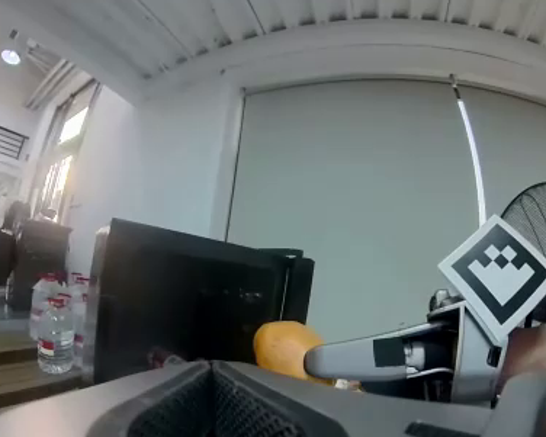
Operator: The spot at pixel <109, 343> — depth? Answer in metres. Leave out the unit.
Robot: 0.23
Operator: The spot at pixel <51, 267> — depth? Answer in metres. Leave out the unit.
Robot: 1.43
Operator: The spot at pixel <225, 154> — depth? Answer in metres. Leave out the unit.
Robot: 1.78
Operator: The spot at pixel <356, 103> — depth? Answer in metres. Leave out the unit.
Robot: 1.79
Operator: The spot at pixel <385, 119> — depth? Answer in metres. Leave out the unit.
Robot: 1.69
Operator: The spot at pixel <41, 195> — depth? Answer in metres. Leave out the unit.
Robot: 2.99
